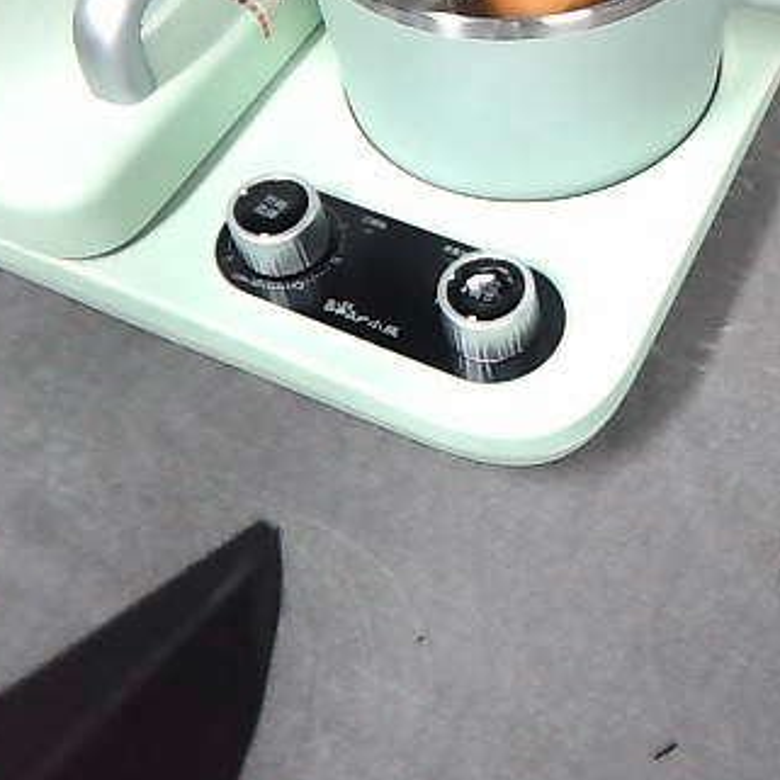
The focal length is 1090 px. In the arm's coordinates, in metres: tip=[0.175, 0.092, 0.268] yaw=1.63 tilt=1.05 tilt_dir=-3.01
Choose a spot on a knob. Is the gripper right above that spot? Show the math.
Knob: at (280, 229)
Spot straight below the gripper: below the picture
Offset right in the picture ≈ -0.105 m
Offset up in the picture ≈ 0.199 m
Picture right, in the arm's axes = (cos(yaw), sin(yaw)) = (cos(1.63), sin(1.63)) = (-0.059, 0.998)
Picture up, in the arm's axes = (-sin(yaw), cos(yaw)) = (-0.998, -0.059)
Move = offset right * picture right + offset up * picture up = -0.105 * (-0.059, 0.998) + 0.199 * (-0.998, -0.059) = (-0.192, -0.117) m
Goal = tip + move = (0.175, 0.092) + (-0.192, -0.117) = (-0.017, -0.025) m
Distance to move = sqrt((-0.192)^2 + (-0.117)^2) = 0.225 m
Lined up (within 0.02 m)? 0.225 >= 0.02, so no
